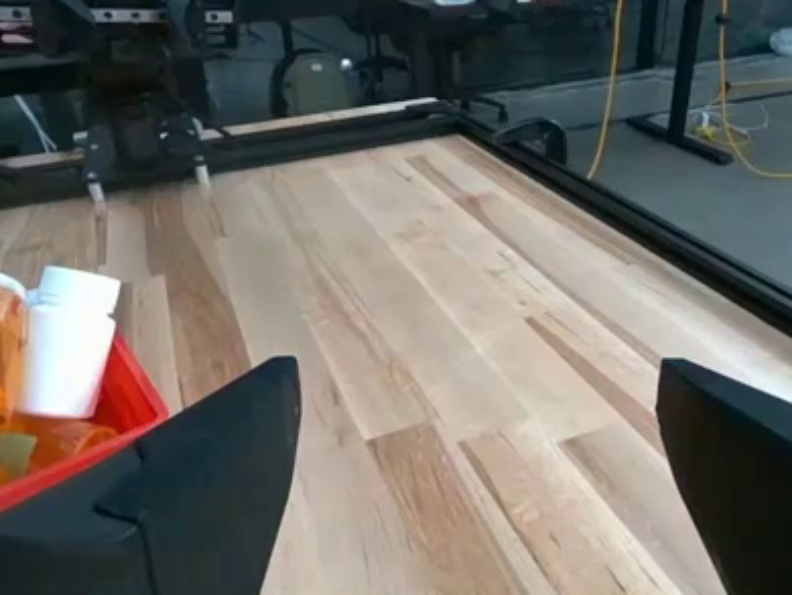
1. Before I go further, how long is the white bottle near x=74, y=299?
around 6.9 cm
